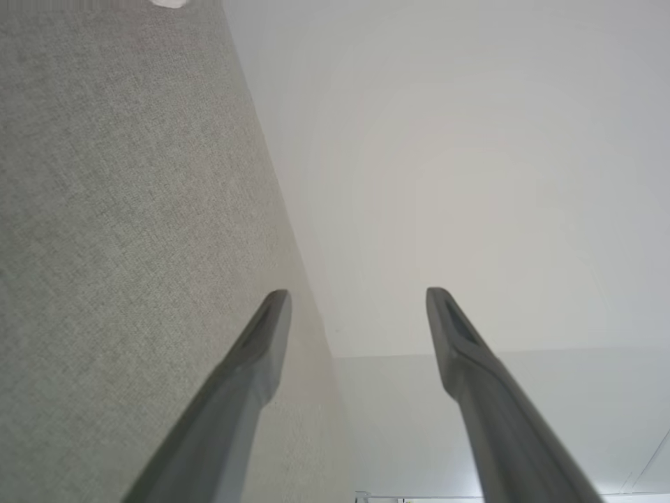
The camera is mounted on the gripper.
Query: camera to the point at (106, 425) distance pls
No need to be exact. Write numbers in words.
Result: Seventeen centimetres
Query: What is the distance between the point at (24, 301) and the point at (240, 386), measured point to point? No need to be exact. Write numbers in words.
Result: Twelve centimetres
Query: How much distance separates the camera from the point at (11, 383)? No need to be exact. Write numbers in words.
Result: Thirteen centimetres
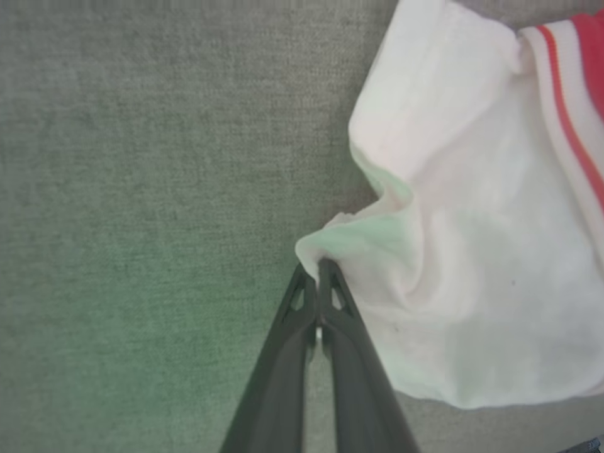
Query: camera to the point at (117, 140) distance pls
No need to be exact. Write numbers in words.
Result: Eight centimetres
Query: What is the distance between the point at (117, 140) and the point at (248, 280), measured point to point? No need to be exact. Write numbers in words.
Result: Five centimetres
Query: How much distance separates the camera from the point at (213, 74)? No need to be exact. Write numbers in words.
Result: Eight centimetres
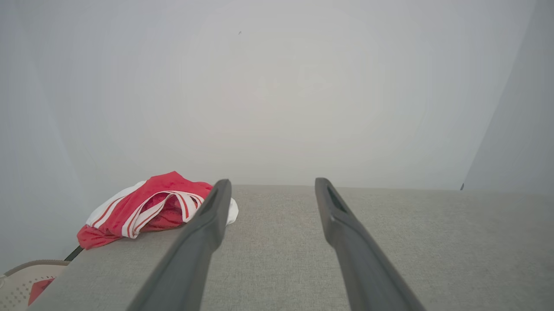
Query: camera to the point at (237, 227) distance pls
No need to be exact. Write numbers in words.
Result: Thirty-six centimetres
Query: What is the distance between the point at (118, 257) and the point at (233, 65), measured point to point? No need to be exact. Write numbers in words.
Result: Forty-six centimetres
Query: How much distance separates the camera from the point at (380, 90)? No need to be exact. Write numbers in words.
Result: Fifty-nine centimetres
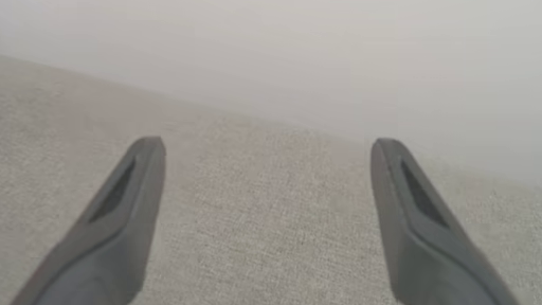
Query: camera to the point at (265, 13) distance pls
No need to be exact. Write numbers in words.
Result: Fifty-seven centimetres
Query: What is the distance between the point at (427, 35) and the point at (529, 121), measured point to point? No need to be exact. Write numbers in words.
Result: Fifteen centimetres
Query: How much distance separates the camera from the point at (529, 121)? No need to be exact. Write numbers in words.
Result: Fifty-eight centimetres
